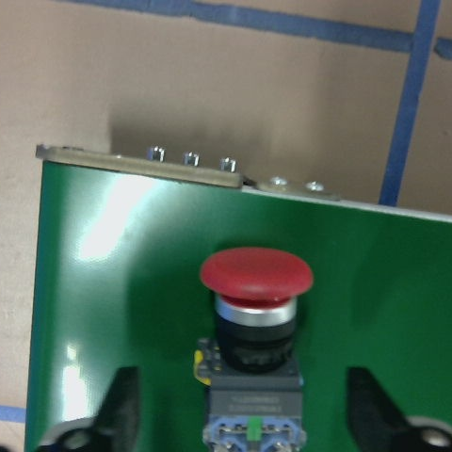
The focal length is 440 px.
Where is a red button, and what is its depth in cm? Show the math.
Position in the image: (265, 277)
Edge pixels: (201, 278), (312, 278)
Span in the image = 312 - 201 = 111 px
Physical span ~ 4.3 cm
Distance from the camera = focal length * physical span / span in the image = 440 * 4.3 / 111 = 17.0 cm
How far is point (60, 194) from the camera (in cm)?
17.0
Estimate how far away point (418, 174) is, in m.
0.237
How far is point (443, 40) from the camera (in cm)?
22.4
